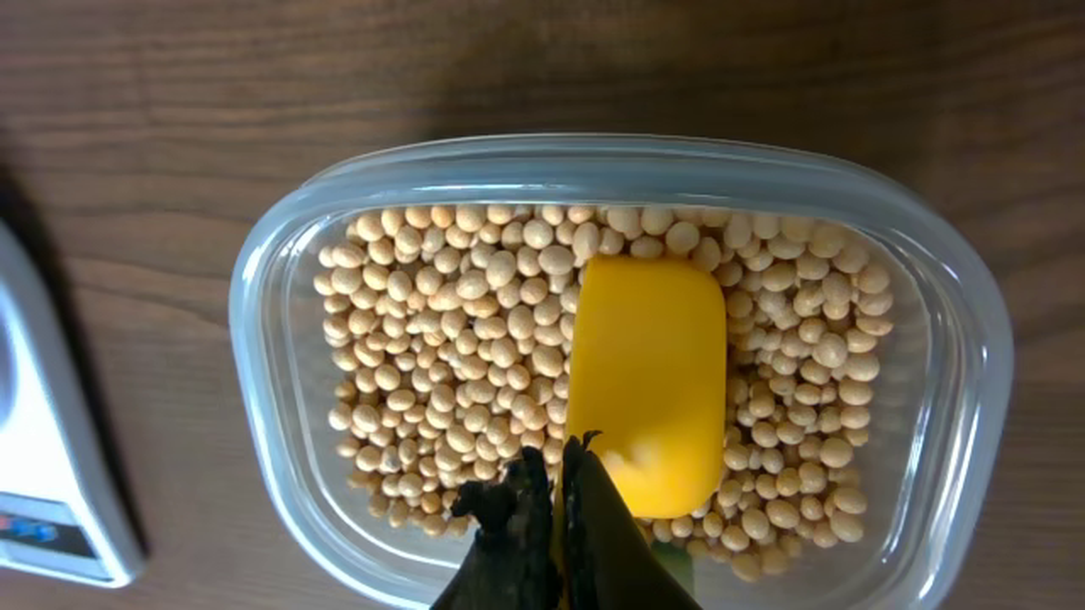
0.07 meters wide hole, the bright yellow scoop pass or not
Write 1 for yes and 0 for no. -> 1
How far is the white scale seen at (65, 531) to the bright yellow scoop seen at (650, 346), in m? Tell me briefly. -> Around 0.302 meters, point to point.
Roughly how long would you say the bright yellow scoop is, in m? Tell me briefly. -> I'd guess 0.056 meters.
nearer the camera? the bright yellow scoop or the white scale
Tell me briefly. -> Looks like the bright yellow scoop.
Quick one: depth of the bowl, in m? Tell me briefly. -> I'd say 0.113 meters.
